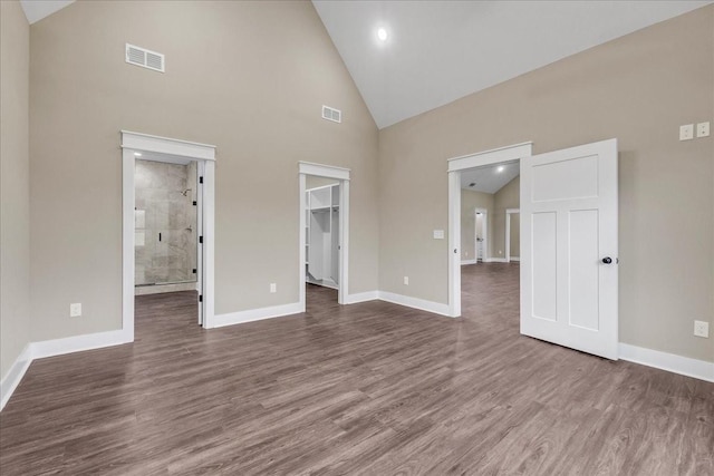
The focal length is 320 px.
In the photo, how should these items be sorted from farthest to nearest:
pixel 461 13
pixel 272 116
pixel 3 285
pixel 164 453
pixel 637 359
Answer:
pixel 272 116, pixel 461 13, pixel 637 359, pixel 3 285, pixel 164 453

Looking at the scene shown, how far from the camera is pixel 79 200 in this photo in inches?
122

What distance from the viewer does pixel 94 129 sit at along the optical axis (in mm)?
3162

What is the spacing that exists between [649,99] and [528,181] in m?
1.15

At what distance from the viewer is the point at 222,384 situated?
2.45 metres

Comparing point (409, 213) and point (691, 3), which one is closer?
point (691, 3)

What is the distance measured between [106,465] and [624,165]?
4.34 m

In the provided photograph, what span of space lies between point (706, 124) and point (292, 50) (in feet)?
14.9

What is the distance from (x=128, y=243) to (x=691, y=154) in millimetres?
5189

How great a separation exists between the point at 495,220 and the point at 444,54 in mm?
10415

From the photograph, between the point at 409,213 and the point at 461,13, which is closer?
the point at 461,13

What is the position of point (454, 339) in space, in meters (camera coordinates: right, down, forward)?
(1.07, 1.11, 3.50)

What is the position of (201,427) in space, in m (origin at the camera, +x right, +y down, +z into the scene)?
(-0.92, 1.12, 1.89)

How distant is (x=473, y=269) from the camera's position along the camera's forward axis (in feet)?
33.8

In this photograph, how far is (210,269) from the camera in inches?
152

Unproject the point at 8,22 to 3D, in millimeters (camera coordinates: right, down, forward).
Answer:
(-2544, -1571, 2338)

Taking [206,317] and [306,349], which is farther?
[206,317]

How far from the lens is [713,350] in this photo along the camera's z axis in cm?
253

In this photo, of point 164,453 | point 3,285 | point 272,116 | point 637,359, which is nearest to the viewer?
point 164,453

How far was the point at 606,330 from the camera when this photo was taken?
295cm

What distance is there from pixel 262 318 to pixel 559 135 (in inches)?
162

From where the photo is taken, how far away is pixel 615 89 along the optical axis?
9.89ft

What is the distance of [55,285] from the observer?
2988 mm
